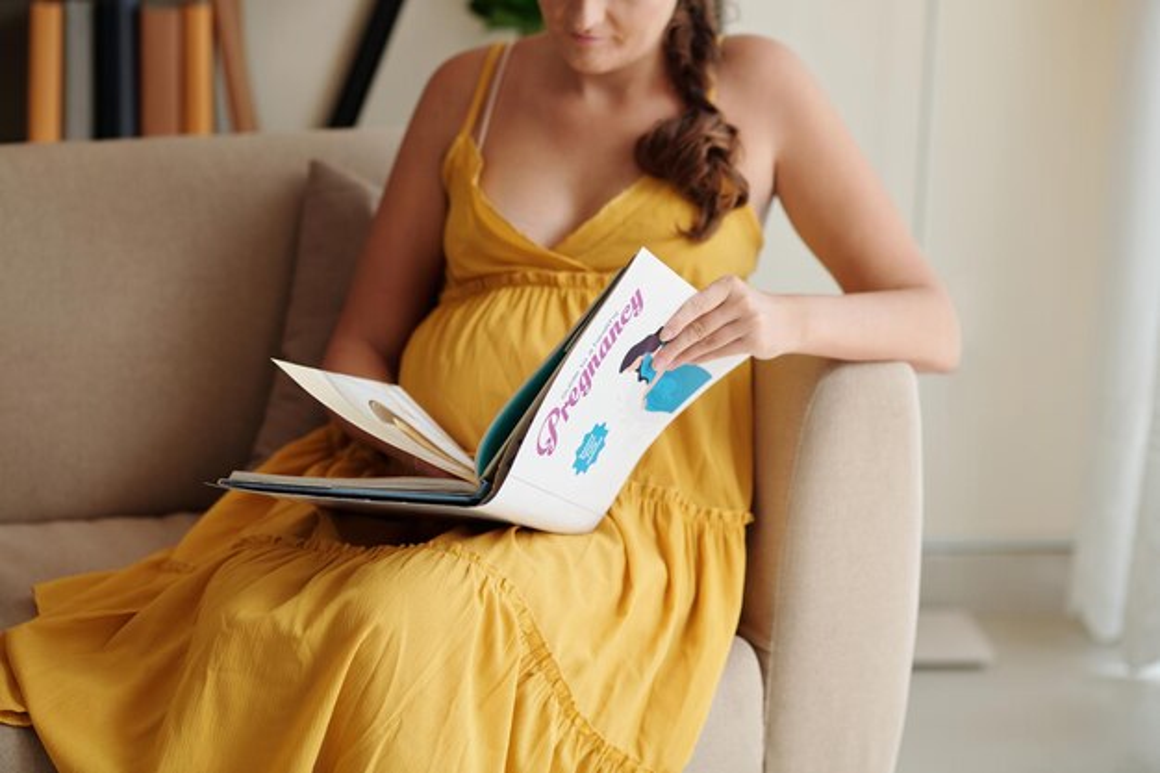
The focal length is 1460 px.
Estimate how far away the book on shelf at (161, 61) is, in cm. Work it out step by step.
Edge pixels: (161, 3), (161, 135)
True size ≈ 25.1 cm
Size in the image = 135 - 3 = 132 px
Distance from the camera = focal length × true size / size in the image = 1460 × 25.1 / 132 = 277.6 cm
